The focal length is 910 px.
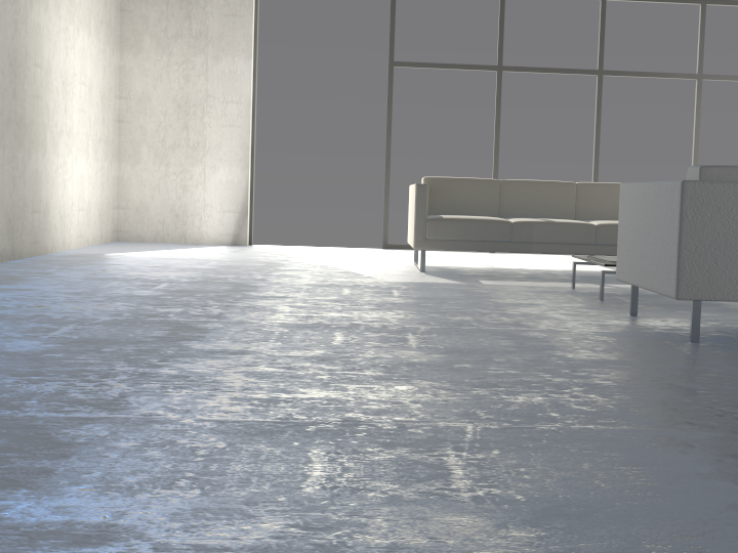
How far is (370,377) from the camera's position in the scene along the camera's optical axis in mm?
2501

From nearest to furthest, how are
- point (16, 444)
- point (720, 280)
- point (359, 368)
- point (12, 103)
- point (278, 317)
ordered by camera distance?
point (16, 444) < point (359, 368) < point (720, 280) < point (278, 317) < point (12, 103)

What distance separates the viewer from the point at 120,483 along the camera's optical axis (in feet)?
5.09

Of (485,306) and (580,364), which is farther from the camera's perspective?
(485,306)

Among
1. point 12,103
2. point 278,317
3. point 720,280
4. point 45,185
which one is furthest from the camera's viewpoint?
point 45,185

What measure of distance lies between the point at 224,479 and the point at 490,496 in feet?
1.49

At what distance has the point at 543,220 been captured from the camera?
6.07m

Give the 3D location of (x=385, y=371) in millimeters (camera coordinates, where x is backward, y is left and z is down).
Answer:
(-2593, -49, 269)

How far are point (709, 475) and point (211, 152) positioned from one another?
23.5 feet

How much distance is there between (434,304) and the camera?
13.9 feet

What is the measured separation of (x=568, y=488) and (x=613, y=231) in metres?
4.70

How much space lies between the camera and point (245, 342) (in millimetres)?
3020

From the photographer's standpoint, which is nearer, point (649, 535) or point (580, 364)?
point (649, 535)

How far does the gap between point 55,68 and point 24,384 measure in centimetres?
489

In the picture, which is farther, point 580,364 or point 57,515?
point 580,364

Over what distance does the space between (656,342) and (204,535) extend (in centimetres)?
233

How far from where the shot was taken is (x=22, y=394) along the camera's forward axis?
2184 mm

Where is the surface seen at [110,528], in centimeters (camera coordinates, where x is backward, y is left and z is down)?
(-135, 37, 37)

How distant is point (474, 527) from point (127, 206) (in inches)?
294

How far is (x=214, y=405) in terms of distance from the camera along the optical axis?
213cm

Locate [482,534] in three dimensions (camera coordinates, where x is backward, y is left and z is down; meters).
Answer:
(-1.36, -0.17, 0.38)

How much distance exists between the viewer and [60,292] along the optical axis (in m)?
4.29

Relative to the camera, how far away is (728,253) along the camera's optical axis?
3264 millimetres
